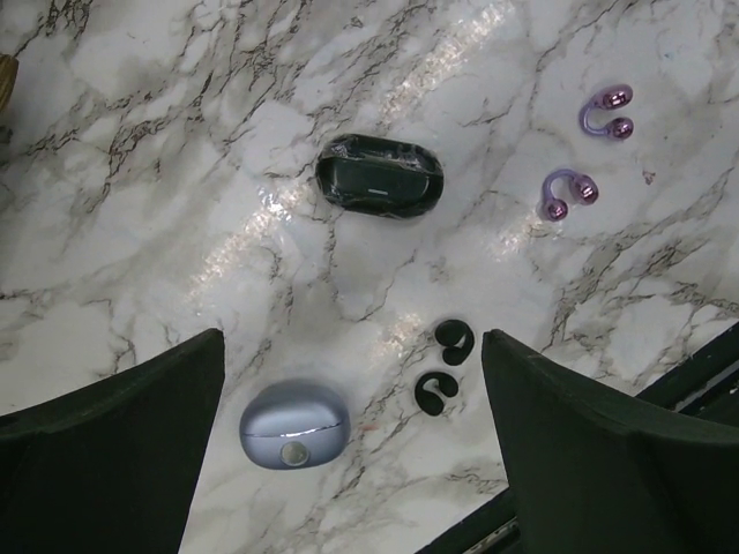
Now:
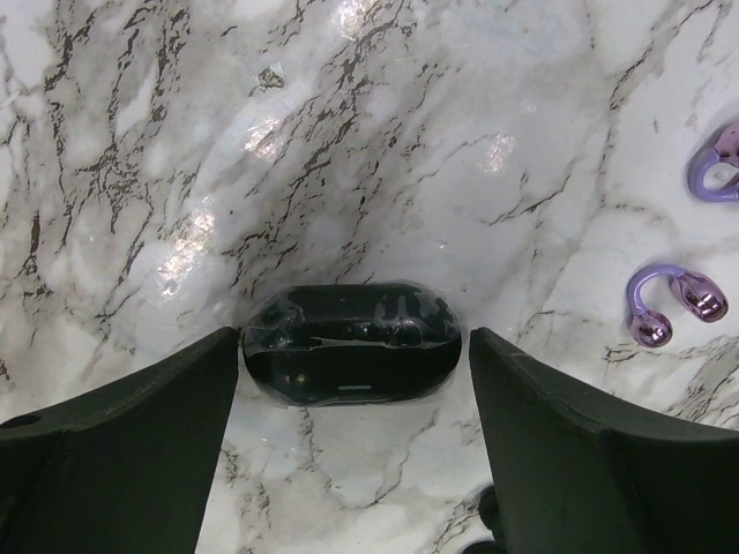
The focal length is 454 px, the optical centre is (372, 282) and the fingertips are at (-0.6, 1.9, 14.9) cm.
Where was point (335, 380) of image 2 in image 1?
[367, 184]
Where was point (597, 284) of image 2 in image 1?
[525, 178]
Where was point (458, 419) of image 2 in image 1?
[430, 260]
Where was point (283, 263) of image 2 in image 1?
[340, 127]
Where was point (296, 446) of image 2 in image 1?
[320, 258]
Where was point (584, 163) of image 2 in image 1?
[520, 99]
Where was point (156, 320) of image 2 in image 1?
[257, 149]
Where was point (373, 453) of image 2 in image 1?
[370, 275]
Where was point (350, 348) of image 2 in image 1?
[380, 164]
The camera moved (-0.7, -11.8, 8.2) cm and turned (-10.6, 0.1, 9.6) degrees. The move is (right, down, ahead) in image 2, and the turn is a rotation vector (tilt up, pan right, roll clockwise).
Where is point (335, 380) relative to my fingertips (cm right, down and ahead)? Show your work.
In image 1: (367, 184)
Lens distortion: small
Corrected for the turn = (367, 184) rotated by (10.6, -0.1, -9.6) degrees = (341, 94)
Disparity in y = 94 - 380 = -286 px
Pixels from centre = 94 - 282 = -188 px
Depth = (focal length · move down - pixels from centre · move ahead) / disparity = (454 · (-11.8) - (-188) · 8.2) / (-286) = (-5357.2 - (-1541.6)) / (-286) = -3815.6 / (-286) = 13.3 cm
Right of the camera = (x - centre x) · depth / focal length = (335 - 372) · 13.3 / 454 = -1.1 cm
Down from the camera = (y - centre y) · depth / focal length = (380 - 282) · 13.3 / 454 = 2.9 cm
Offset = (right, down, depth) - fingertips = (-1.1, 2.9, 13.3) - (-0.6, 1.9, 14.9) = (-0.5, 1.0, -1.6) cm
Would closing now pinch that exact spot? yes
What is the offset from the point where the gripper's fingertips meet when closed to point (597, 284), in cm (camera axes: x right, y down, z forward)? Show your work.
In image 1: (525, 178)
Lens distortion: small
Corrected for the turn = (525, 178) rotated by (10.6, -0.1, -9.6) degrees = (506, 59)
Disparity in y = 59 - 284 = -225 px
Pixels from centre = 59 - 282 = -223 px
Depth = (focal length · move down - pixels from centre · move ahead) / disparity = (454 · (-11.8) - (-223) · 8.2) / (-225) = (-5357.2 - (-1828.6)) / (-225) = -3528.6 / (-225) = 15.7 cm
Right of the camera = (x - centre x) · depth / focal length = (597 - 372) · 15.7 / 454 = 7.8 cm
Down from the camera = (y - centre y) · depth / focal length = (284 - 282) · 15.7 / 454 = 0.1 cm
Offset = (right, down, depth) - fingertips = (7.8, 0.1, 15.7) - (-0.6, 1.9, 14.9) = (8.4, -1.8, 0.8) cm
Would closing now pinch that exact spot? no
